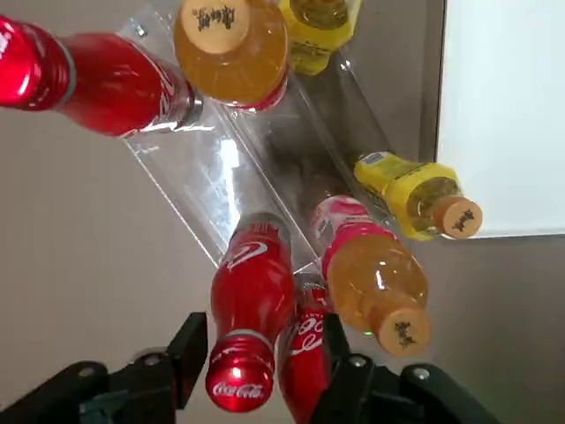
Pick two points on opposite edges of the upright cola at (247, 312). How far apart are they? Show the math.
True size ≈ 4.4 cm
Endpoints: (212, 310), (292, 315)
Size in the image = √((292 - 212)² + (315 - 310)²) = 80 px
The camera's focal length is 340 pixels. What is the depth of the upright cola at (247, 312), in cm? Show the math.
Distance = focal length × true size / size in the image = 340 × 4.4 / 80 = 18.7 cm
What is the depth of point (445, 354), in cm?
53.0
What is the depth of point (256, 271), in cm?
19.4
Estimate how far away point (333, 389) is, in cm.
8.7
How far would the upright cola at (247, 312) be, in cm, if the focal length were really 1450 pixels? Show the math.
Distance = focal length × true size / size in the image = 1450 × 4.4 / 80 = 79.8 cm
